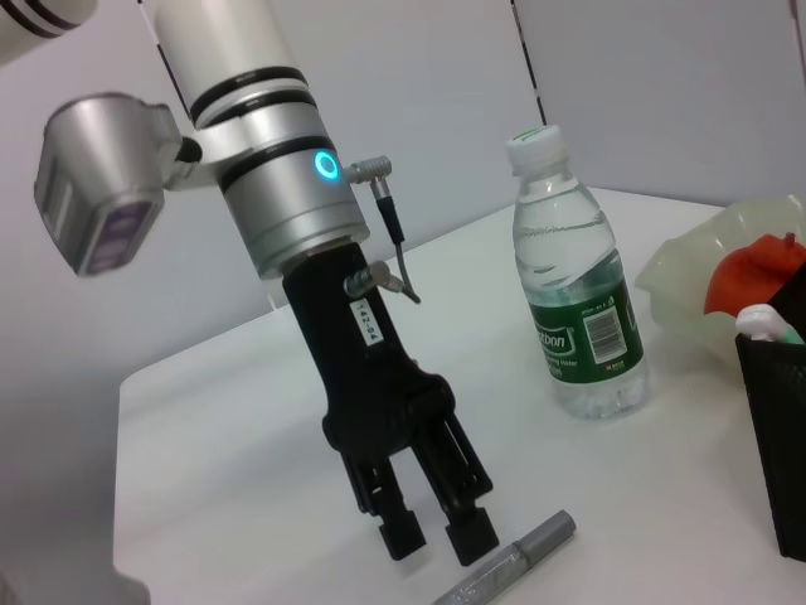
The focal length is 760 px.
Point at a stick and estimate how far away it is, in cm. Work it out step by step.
Location: (509, 561)
Edges: (496, 553), (517, 580)
Size in pixels = sqrt((517 - 496)**2 + (580 - 553)**2) = 34 px
True size ~ 1.6 cm
Distance from the camera = focal length * true size / size in pixels = 760 * 1.6 / 34 = 35.8 cm
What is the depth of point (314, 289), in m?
0.358
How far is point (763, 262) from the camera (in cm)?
46.9
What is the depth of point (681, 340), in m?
0.539
